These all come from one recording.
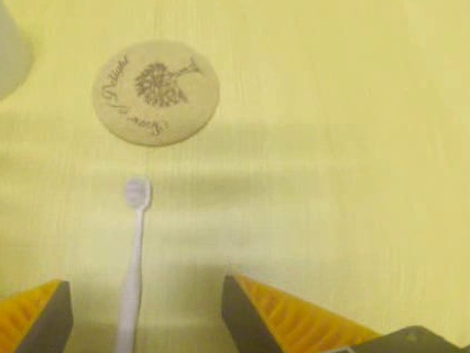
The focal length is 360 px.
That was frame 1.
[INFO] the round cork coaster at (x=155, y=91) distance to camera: 232 mm.
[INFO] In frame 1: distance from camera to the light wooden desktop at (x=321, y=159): 241 mm.
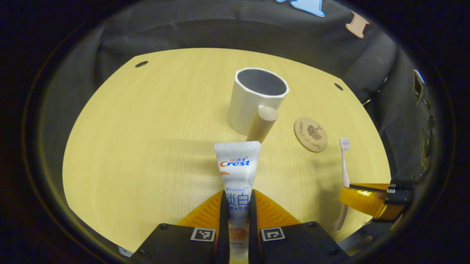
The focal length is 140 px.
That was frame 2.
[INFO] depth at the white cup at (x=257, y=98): 171 mm.
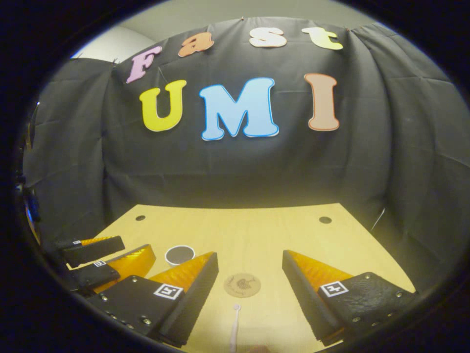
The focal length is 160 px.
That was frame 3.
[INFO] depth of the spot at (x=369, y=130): 472 mm.
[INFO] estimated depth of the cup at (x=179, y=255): 314 mm.
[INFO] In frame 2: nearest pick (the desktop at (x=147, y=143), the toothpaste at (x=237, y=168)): The toothpaste.
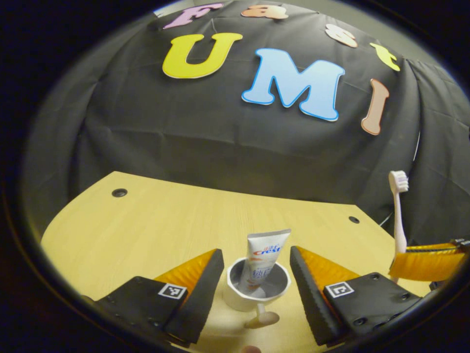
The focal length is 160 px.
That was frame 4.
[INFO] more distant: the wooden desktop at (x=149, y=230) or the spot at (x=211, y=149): The spot at (x=211, y=149).
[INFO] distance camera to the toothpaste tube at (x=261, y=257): 132 mm.
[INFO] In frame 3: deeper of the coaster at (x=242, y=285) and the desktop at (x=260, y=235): The desktop.
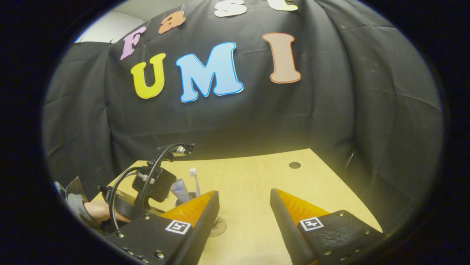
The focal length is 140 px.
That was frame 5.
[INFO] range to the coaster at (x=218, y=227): 270 mm.
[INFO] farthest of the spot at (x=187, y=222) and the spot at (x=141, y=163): The spot at (x=141, y=163).
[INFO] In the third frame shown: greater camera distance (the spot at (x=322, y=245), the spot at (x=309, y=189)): The spot at (x=309, y=189).
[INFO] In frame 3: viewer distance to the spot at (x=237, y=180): 732 mm.
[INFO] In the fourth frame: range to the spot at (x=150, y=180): 523 mm.
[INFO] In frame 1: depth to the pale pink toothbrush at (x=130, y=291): 191 mm.
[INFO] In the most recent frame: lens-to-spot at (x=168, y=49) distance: 621 mm.
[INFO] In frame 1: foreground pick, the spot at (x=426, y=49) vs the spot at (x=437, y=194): The spot at (x=437, y=194).
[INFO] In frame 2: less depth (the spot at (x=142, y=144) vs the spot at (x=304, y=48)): The spot at (x=142, y=144).
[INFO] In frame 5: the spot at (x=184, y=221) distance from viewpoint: 76 mm.
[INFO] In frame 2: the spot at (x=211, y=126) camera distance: 255 mm.
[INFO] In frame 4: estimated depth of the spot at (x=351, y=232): 416 mm.
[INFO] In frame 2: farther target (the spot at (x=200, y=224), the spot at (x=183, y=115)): The spot at (x=183, y=115).
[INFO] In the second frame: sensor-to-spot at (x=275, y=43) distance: 466 mm.
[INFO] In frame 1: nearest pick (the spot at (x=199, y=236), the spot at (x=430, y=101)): The spot at (x=199, y=236).
